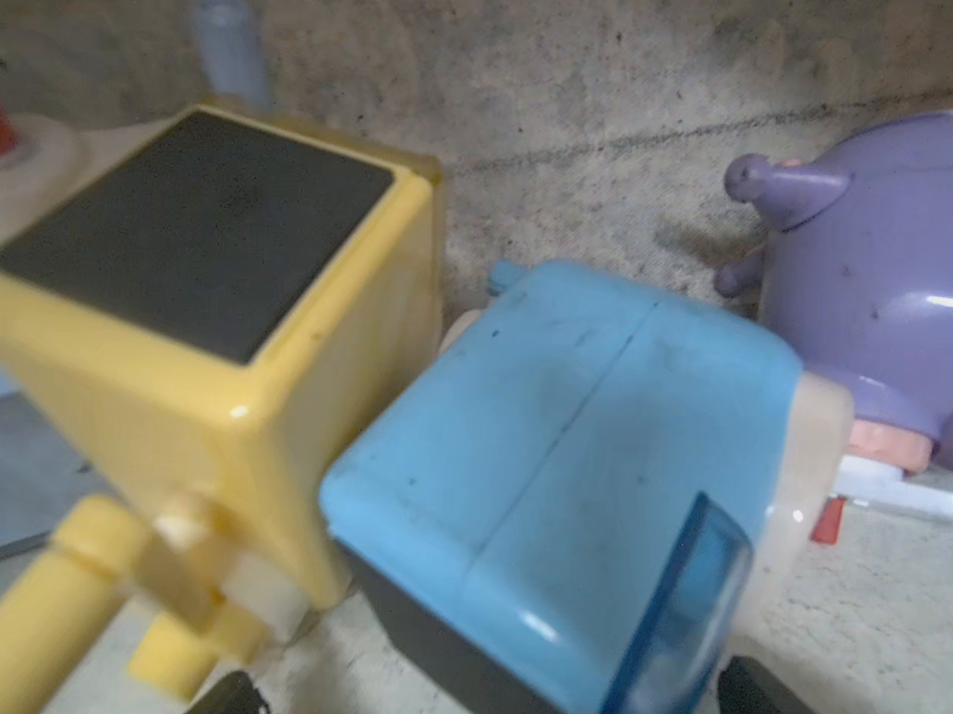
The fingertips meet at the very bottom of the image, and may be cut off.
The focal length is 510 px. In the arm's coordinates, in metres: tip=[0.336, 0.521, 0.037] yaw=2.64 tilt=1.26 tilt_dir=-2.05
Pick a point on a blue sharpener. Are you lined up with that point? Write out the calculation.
Blue sharpener: pixel (549, 482)
Going straight down, the gripper lands at: (457, 687)
Error right in the image ≈ 0.015 m
Error up in the image ≈ 0.014 m
Image right, in the arm's axes = (cos(yaw), sin(yaw)) = (cos(2.64), sin(2.64)) = (-0.877, 0.481)
Image up, in the arm's axes = (-sin(yaw), cos(yaw)) = (-0.481, -0.877)
Move = error right · image right + error up · image up = 0.015 · (-0.877, 0.481) + 0.014 · (-0.481, -0.877) = (-0.020, -0.005) m
Goal = tip + move = (0.336, 0.521) + (-0.020, -0.005) = (0.316, 0.516) m
Distance to move = √((-0.020)² + (-0.005)²) = 0.021 m
Lined up (within 0.02 m)? 0.021 ≥ 0.02, so no
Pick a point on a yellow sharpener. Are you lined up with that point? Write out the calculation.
Yellow sharpener: pixel (204, 300)
Going straight down, the gripper lands at: (457, 687)
Error right in the image ≈ -0.031 m
Error up in the image ≈ 0.025 m
Image right, in the arm's axes = (cos(yaw), sin(yaw)) = (cos(2.64), sin(2.64)) = (-0.877, 0.481)
Image up, in the arm's axes = (-sin(yaw), cos(yaw)) = (-0.481, -0.877)
Move = error right · image right + error up · image up = -0.031 · (-0.877, 0.481) + 0.025 · (-0.481, -0.877) = (0.015, -0.037) m
Goal = tip + move = (0.336, 0.521) + (0.015, -0.037) = (0.351, 0.484) m
Distance to move = √(0.015² + (-0.037)²) = 0.040 m
Lined up (within 0.02 m)? 0.040 ≥ 0.02, so no
